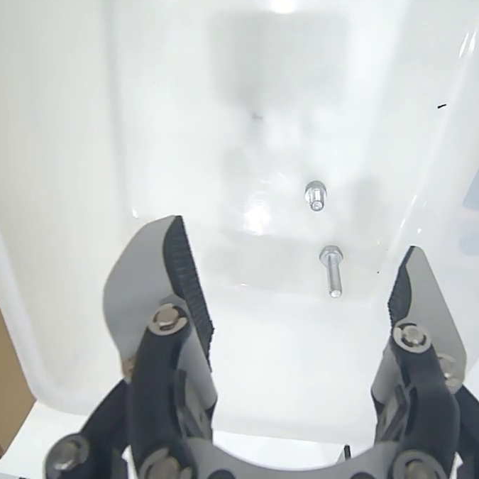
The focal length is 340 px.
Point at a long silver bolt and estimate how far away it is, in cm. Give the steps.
Pixel: (329, 257)
Endpoints: (328, 246), (341, 293)
Size in the image = sqrt((341 - 328)^2 + (293 - 246)^2) = 49 px
Actual size ≈ 3.3 cm
Distance from the camera = focal length * actual size / size in the image = 340 * 3.3 / 49 = 22.9 cm
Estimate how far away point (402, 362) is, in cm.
8.4
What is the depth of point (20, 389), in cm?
27.6
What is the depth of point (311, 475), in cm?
6.0
